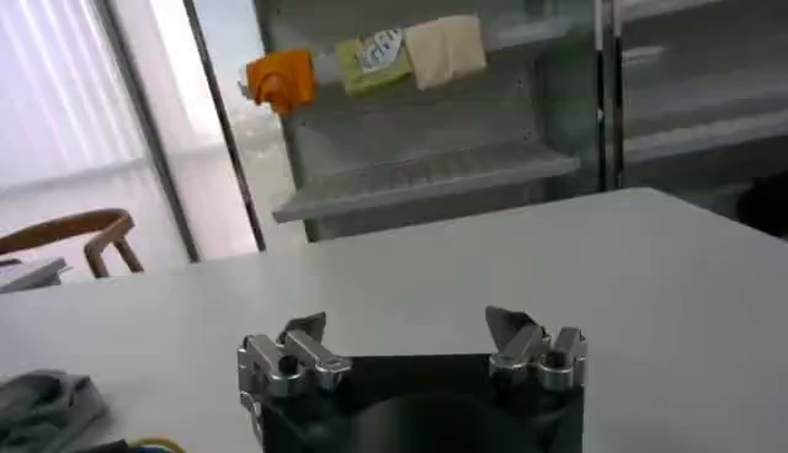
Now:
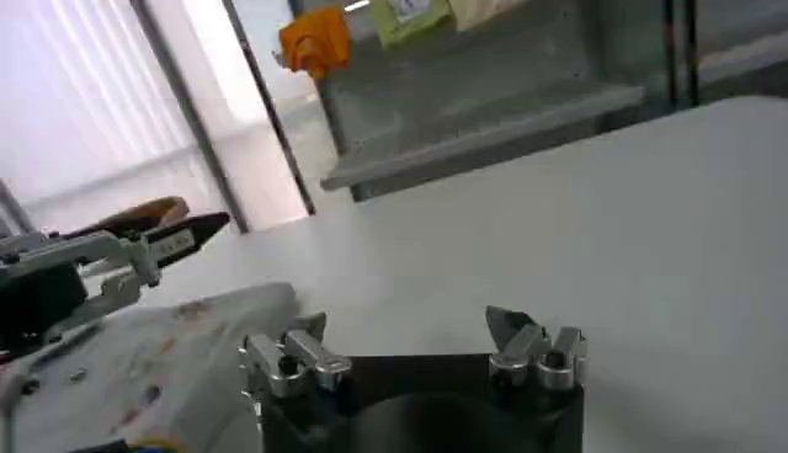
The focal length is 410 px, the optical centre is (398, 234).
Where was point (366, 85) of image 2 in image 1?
[329, 123]
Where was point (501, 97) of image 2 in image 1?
[456, 150]
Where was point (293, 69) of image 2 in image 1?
[257, 101]
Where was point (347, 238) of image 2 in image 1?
[282, 280]
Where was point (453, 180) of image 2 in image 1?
[391, 233]
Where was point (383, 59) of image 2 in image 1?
[346, 103]
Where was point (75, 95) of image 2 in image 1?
[24, 93]
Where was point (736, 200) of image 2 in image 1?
[613, 285]
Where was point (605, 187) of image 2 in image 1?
[516, 259]
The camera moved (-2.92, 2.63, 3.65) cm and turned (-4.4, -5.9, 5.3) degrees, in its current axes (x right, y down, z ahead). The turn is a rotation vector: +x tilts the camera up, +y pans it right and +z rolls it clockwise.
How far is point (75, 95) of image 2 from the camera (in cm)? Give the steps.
Same point in image 1: (24, 93)
Lens distortion: small
Corrected for the turn = (24, 93) rotated by (4.4, 5.9, -5.3) degrees = (75, 102)
Parallax in y = 102 − 95 = 7 px, too small to triangulate
Depth ≈ 187.2 cm
